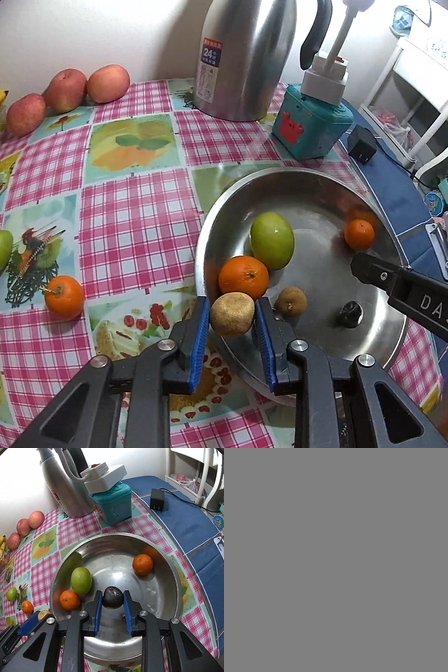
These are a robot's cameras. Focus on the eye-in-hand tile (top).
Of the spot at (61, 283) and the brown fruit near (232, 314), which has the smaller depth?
the brown fruit near (232, 314)
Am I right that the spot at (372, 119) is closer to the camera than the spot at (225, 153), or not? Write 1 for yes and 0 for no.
0
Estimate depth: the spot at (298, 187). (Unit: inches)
9.3in
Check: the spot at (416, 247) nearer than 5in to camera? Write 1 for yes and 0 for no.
0
